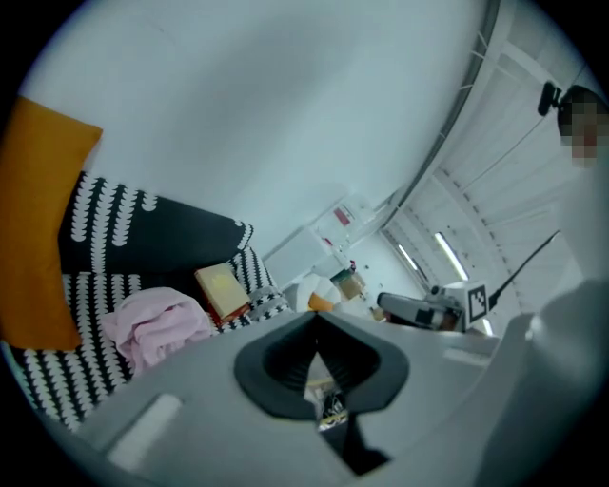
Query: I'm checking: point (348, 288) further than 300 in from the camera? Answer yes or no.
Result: No.
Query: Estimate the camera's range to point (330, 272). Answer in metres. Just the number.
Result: 2.120
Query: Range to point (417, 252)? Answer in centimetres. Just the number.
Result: 480.4
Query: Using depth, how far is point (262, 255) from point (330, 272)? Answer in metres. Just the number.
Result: 1.230
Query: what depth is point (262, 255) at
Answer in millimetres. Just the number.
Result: 1191
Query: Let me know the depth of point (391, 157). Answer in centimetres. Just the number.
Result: 108.6
